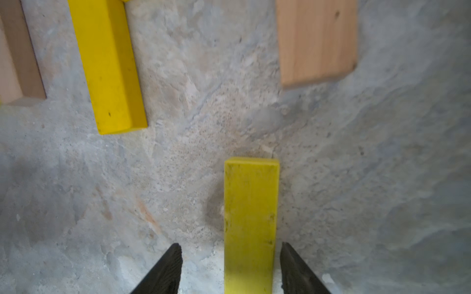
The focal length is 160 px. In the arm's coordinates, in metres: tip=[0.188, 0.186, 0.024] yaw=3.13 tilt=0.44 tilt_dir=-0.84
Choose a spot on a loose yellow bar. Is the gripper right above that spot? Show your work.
Loose yellow bar: at (251, 216)
Going straight down, the gripper lands at: (229, 250)
Error right in the picture ≈ 0.012 m
Error up in the picture ≈ 0.021 m
Picture right, in the arm's axes = (cos(yaw), sin(yaw)) = (cos(3.13), sin(3.13)) = (-1.000, 0.012)
Picture up, in the arm's axes = (-sin(yaw), cos(yaw)) = (-0.012, -1.000)
Move = error right × picture right + error up × picture up = 0.012 × (-1.000, 0.012) + 0.021 × (-0.012, -1.000) = (-0.012, -0.021) m
New position = tip + move = (0.188, 0.186) + (-0.012, -0.021) = (0.176, 0.165) m
Length of the move = √((-0.012)² + (-0.021)²) = 0.024 m
Lined up (within 0.02 m)? 0.024 ≥ 0.02, so no
